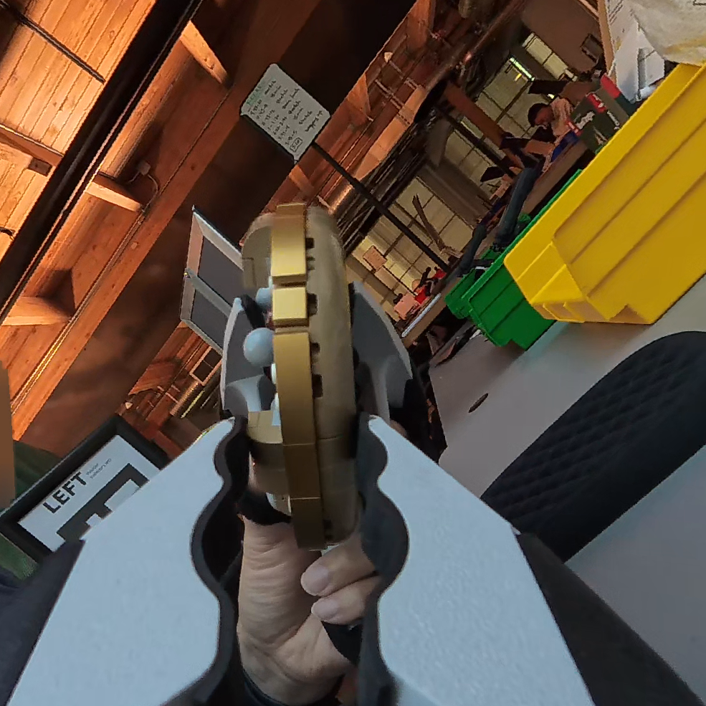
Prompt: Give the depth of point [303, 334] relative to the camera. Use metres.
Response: 0.131 m

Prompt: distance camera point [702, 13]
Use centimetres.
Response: 56.1 cm

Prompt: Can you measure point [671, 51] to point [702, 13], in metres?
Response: 0.061 m

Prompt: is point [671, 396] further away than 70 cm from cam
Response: no

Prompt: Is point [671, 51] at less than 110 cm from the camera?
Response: yes

